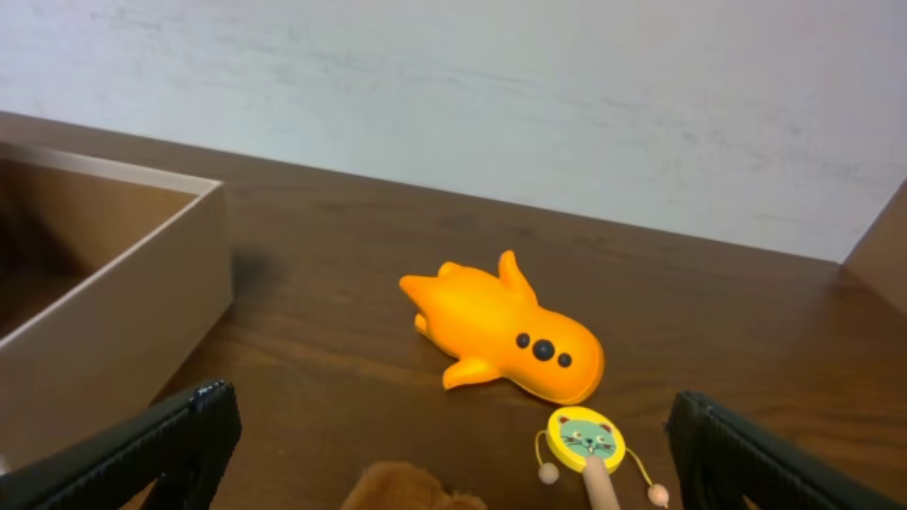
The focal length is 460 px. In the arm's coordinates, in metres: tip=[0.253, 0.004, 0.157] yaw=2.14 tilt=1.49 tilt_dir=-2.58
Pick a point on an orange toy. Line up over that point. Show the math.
Orange toy: at (512, 340)
Where the gripper would land: below the image
Error right in the image ≈ 0.054 m
Error up in the image ≈ 0.171 m
Image right, in the arm's axes = (cos(yaw), sin(yaw)) = (cos(2.14), sin(2.14)) = (-0.539, 0.842)
Image up, in the arm's axes = (-sin(yaw), cos(yaw)) = (-0.842, -0.539)
Move = error right * image right + error up * image up = 0.054 * (-0.539, 0.842) + 0.171 * (-0.842, -0.539) = (-0.173, -0.047) m
Goal = tip + move = (0.253, 0.004) + (-0.173, -0.047) = (0.080, -0.043) m
Distance to move = sqrt((-0.173)^2 + (-0.047)^2) = 0.179 m
Lined up before moving (within 0.02 m)? 0.179 >= 0.02, so no
